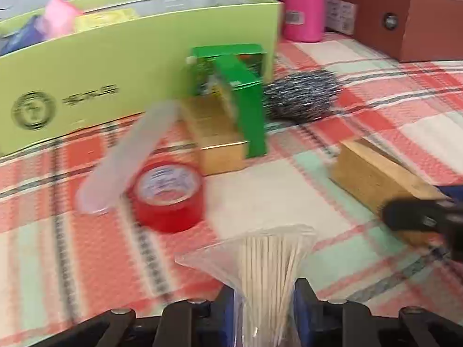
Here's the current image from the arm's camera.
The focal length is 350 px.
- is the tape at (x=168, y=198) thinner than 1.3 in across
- no
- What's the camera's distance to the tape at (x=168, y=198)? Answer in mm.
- roughly 190 mm
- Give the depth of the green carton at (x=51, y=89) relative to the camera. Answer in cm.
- roughly 22.5 cm
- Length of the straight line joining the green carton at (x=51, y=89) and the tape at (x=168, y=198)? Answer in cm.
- roughly 14.7 cm
